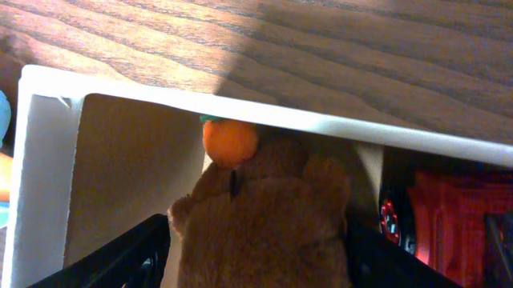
Depth reading at the red toy near (449,224)?
Options: 0.195 m | 0.091 m
=> 0.091 m
What is the fingertip distance to the brown plush toy near (264,216)? Report lengths in m.
=> 0.020 m
On which side, left or right, of the fingers is the red toy near (449,224)?
Options: right | left
=> right
